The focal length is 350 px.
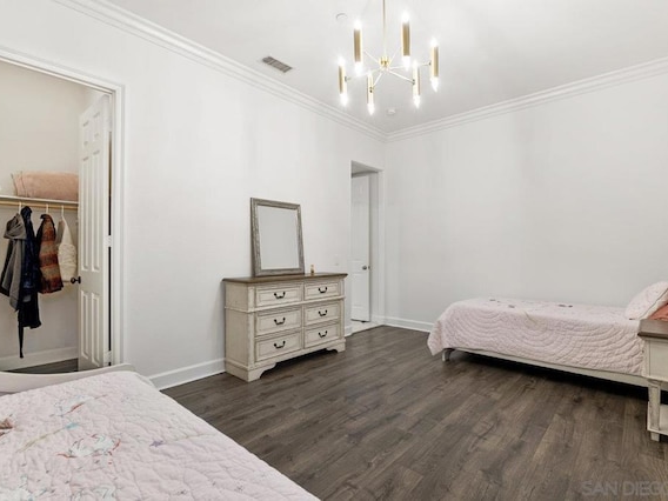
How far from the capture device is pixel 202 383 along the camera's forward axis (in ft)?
10.2

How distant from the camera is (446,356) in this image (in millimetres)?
3689

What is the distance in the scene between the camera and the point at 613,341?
8.88 feet

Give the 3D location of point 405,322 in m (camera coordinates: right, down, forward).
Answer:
(1.08, 1.09, 5.22)

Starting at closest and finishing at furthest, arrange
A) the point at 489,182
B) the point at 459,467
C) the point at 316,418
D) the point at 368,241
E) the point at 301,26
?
the point at 459,467 → the point at 316,418 → the point at 301,26 → the point at 489,182 → the point at 368,241

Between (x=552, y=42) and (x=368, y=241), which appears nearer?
(x=552, y=42)

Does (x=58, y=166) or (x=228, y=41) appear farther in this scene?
(x=58, y=166)

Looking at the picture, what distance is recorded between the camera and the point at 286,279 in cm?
347

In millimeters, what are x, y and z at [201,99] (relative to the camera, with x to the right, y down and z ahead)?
(-1219, -1399, 3287)

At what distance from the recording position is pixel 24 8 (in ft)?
7.82

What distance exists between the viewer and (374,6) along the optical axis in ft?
8.58

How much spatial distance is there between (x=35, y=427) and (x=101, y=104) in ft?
8.38

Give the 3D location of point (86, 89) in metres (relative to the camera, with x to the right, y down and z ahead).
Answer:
(-2.72, -1.77, 3.96)

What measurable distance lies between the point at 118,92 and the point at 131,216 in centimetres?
96

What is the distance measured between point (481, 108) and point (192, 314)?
4.16 m

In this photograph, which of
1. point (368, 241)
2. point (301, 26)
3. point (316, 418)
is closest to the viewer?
point (316, 418)

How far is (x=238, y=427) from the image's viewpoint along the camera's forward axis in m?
2.33

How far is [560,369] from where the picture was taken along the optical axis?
3.07 metres

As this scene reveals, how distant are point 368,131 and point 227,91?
2.31m

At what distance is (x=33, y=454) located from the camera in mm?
1017

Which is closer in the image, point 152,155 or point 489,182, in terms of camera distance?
point 152,155

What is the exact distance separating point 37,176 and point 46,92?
955 millimetres

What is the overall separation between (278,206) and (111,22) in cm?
204
